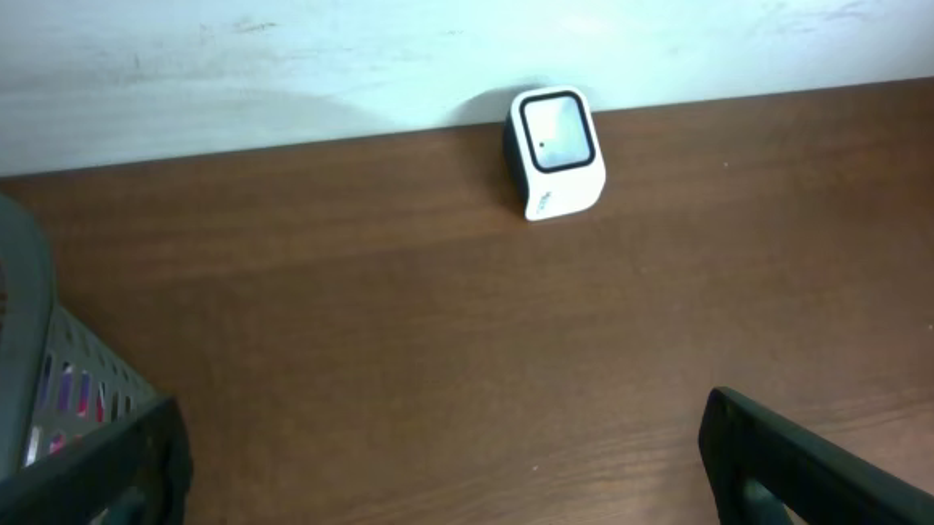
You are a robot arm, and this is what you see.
Could you work out how far sideways the hand must move to line up with the basket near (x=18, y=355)?
Answer: Looks like 0.178m left.
